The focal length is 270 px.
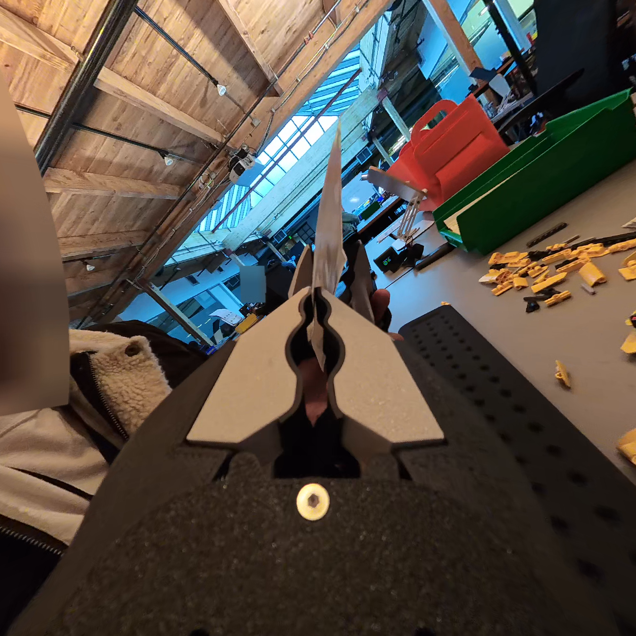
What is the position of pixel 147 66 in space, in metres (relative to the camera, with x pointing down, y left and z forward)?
(-2.680, 1.812, 2.842)

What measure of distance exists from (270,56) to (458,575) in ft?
18.614

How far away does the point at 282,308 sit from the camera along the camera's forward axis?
11.4 centimetres

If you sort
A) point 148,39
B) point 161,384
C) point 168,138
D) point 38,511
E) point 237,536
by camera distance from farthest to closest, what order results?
point 168,138, point 148,39, point 161,384, point 38,511, point 237,536

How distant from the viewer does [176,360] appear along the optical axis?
0.387 meters

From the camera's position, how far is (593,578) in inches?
5.20

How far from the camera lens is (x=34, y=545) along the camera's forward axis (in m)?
0.183

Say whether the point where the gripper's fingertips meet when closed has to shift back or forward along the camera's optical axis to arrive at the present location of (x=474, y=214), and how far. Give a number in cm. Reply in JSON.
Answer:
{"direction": "forward", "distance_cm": 34.3}

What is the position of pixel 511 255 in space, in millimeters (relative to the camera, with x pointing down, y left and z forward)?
(-106, -327, 452)

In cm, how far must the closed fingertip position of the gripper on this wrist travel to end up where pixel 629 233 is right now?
40.6

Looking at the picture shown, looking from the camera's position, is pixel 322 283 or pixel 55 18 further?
pixel 55 18

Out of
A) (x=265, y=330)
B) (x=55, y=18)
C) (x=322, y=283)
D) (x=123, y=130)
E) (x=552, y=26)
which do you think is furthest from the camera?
(x=123, y=130)

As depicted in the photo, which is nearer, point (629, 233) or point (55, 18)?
point (629, 233)

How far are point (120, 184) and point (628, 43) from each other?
486.8 centimetres

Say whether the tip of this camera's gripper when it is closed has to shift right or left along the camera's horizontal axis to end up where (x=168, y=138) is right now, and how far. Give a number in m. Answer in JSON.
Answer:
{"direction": "left", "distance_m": 2.195}

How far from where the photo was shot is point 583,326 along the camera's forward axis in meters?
0.269

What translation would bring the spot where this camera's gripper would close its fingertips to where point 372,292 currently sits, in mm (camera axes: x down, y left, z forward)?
(-8, -51, 92)

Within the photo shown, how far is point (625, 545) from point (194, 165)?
5.950m

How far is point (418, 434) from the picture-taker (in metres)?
0.065

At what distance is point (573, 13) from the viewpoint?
3.008 feet

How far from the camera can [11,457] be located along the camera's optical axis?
0.219m

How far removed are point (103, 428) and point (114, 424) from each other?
0.010 metres

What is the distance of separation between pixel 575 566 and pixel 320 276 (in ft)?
0.657

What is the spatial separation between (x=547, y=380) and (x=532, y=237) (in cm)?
33.5

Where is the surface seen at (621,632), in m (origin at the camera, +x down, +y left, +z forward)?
(0.137, -0.132, 0.116)

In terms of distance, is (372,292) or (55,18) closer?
(372,292)

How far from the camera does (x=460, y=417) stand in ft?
0.227
